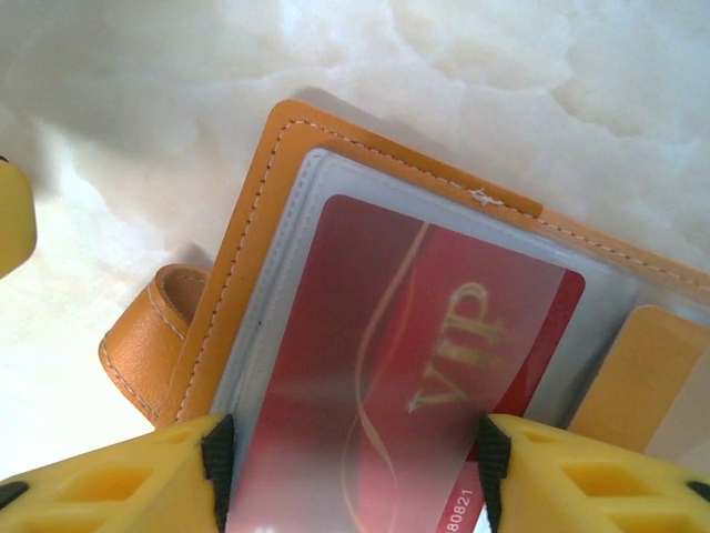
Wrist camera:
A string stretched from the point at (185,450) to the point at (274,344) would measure 1 inch.
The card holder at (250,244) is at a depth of 3 inches.
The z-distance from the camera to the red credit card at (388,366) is 3 inches.
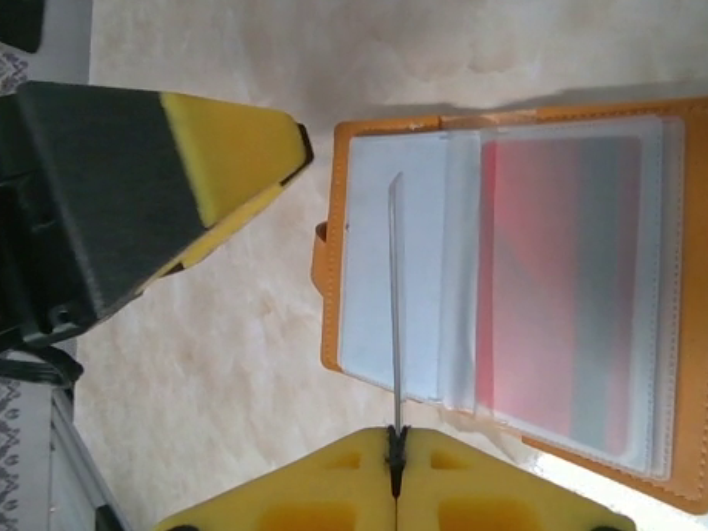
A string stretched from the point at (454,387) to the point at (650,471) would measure 3 inches.
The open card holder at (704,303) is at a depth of 6 inches.
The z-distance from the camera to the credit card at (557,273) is 7 inches.
